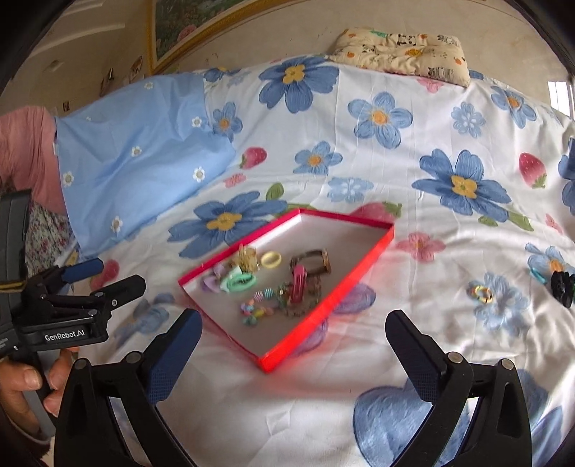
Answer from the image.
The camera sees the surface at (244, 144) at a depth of 74 cm.
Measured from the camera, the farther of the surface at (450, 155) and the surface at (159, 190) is the surface at (159, 190).
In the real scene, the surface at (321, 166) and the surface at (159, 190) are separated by 49 cm, point to point.
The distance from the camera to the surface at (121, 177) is 54 cm.
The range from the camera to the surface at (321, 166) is 60 cm.
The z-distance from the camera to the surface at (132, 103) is 56 cm.
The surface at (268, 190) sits 59 cm from the camera.
